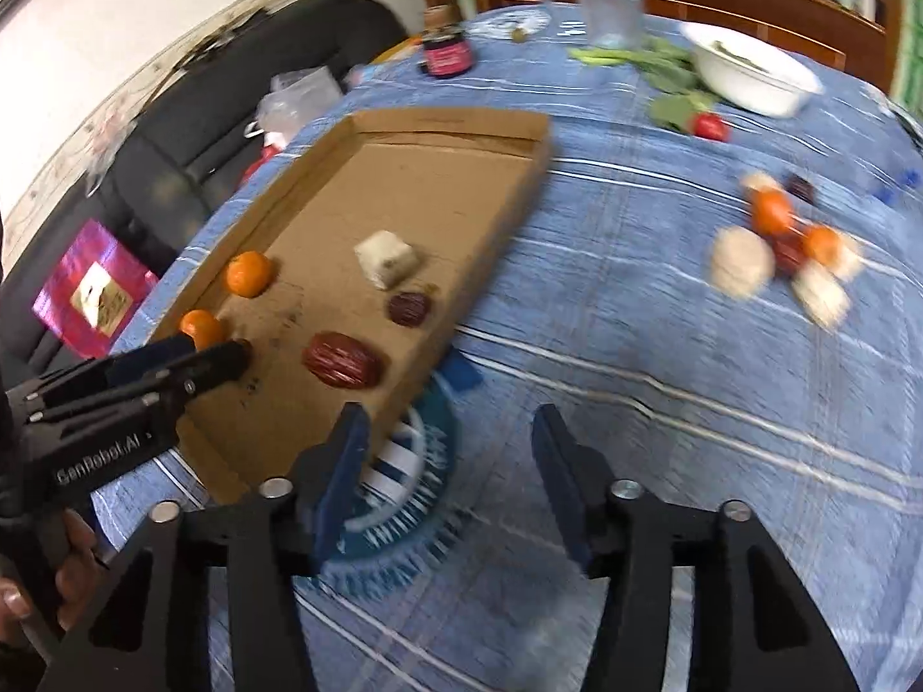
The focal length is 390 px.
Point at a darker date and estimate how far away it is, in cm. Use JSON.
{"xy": [337, 359], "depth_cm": 19.4}
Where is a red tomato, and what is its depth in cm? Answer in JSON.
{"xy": [708, 124], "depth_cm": 22.9}
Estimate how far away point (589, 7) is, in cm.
32.3
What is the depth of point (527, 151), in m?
0.276
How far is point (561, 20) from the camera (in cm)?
45.7
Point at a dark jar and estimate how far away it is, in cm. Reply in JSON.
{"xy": [445, 43], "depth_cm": 37.9}
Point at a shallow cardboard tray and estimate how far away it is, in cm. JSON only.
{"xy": [452, 180], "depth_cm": 28.8}
